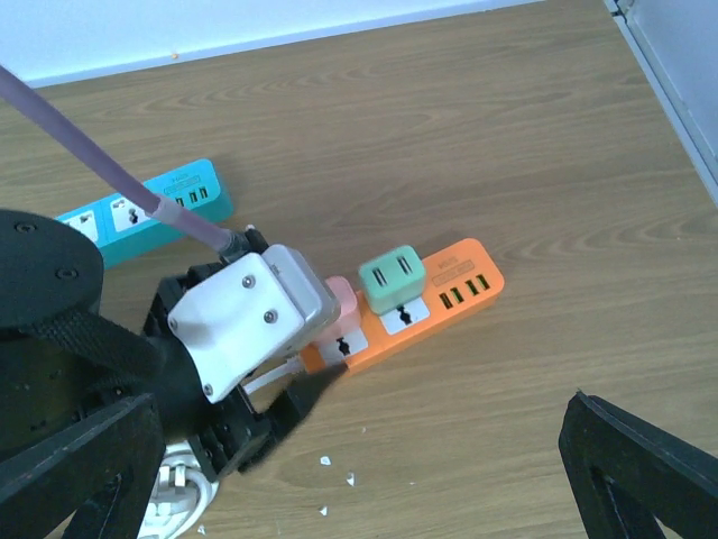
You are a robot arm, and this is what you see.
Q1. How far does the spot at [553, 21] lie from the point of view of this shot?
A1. about 0.466 m

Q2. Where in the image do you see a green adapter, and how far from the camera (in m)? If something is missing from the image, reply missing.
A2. [392, 277], 0.283 m

